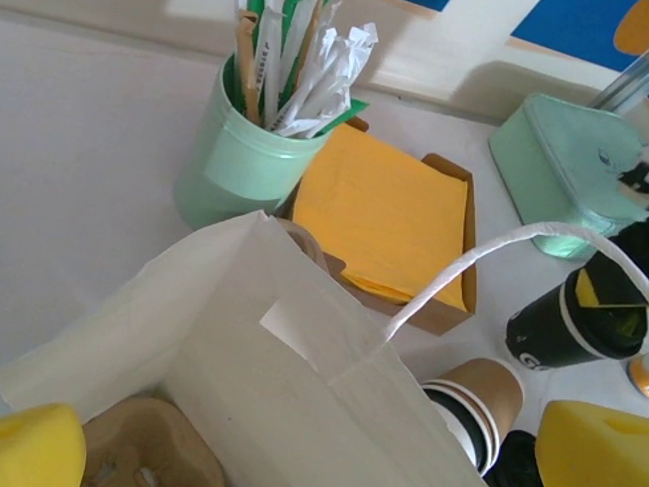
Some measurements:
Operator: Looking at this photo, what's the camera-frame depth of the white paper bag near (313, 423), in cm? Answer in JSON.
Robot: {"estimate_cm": 26.0}
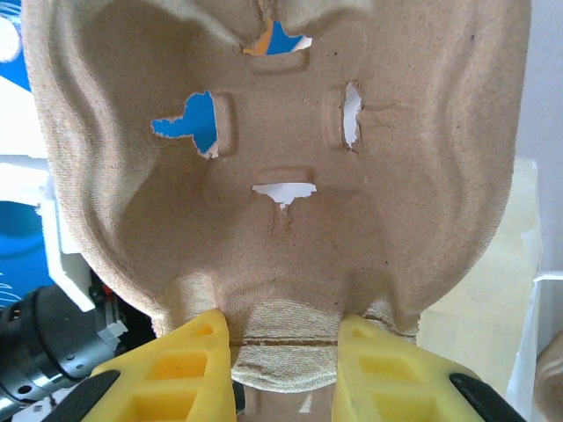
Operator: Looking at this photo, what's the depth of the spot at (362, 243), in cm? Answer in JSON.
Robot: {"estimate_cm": 9.8}
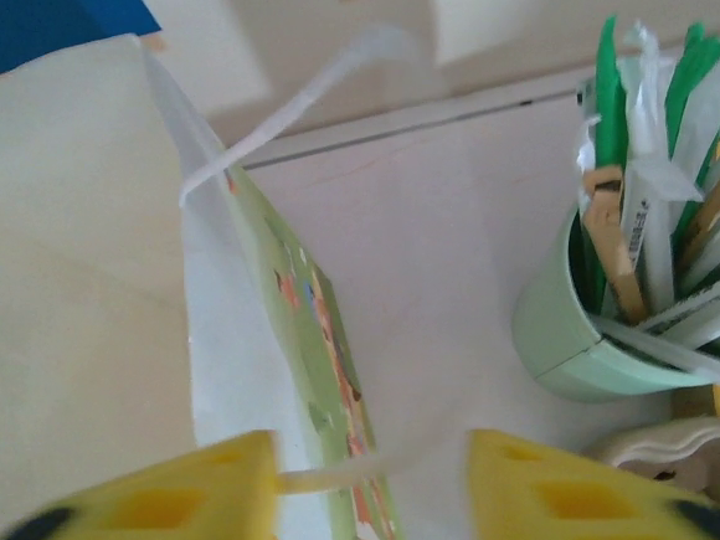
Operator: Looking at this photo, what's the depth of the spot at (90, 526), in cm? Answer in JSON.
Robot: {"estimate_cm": 6.0}
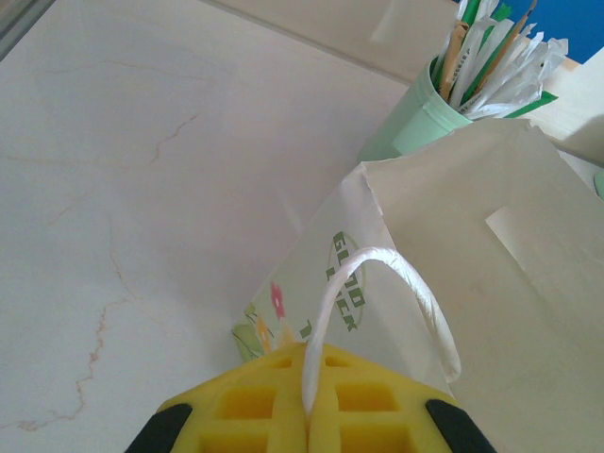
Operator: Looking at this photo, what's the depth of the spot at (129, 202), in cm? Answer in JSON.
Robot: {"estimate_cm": 36.9}
